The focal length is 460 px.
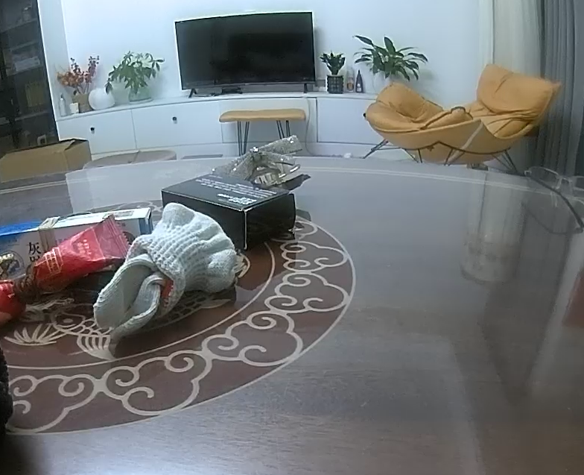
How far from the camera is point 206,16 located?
2939 millimetres

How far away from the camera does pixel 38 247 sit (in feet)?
1.013

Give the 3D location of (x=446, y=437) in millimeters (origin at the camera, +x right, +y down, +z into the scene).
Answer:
(70, 82, 180)

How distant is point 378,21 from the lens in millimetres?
2864

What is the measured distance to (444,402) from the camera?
0.660 ft

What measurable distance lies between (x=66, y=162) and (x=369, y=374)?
3001 millimetres

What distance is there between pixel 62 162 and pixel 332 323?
9.724 feet

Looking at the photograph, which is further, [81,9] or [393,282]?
[81,9]

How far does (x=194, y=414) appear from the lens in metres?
0.194

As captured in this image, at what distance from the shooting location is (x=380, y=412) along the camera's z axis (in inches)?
7.69

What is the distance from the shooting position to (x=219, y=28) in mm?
2938

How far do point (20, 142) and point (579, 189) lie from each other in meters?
3.658

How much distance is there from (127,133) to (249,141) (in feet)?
2.894

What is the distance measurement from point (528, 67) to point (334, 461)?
3053 millimetres

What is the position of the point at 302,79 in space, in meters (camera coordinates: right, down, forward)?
(0.099, -1.091, 3.036)

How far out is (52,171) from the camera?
277.6 centimetres

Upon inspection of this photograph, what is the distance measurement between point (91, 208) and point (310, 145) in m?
2.588

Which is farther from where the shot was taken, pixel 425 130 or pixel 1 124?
pixel 1 124

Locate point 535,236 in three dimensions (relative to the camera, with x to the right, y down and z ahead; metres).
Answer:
(0.238, -0.015, 0.408)

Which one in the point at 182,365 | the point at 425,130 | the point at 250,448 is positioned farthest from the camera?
the point at 425,130

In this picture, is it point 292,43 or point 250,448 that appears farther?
point 292,43

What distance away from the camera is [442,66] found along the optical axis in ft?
9.535

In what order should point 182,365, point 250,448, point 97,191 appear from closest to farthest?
point 250,448, point 182,365, point 97,191
